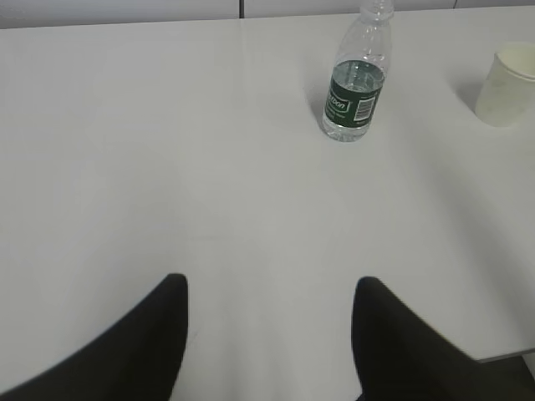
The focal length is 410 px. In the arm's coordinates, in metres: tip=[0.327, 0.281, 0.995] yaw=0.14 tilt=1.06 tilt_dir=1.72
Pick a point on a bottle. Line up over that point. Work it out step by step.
Bottle: pixel (359, 79)
Where the gripper would land: below the picture
Error right in the picture ≈ 0.091 m
Error up in the picture ≈ 0.316 m
Picture right, in the arm's axes = (cos(yaw), sin(yaw)) = (cos(0.14), sin(0.14)) = (0.990, 0.140)
Picture up, in the arm's axes = (-sin(yaw), cos(yaw)) = (-0.140, 0.990)
Move = error right × picture right + error up × picture up = 0.091 × (0.990, 0.140) + 0.316 × (-0.140, 0.990) = (0.046, 0.326) m
Target = tip + move = (0.327, 0.281) + (0.046, 0.326) = (0.373, 0.607) m
Length of the move = √(0.046² + 0.326²) = 0.329 m
Lined up to begin with (within 0.02 m)? 0.329 ≥ 0.02, so no
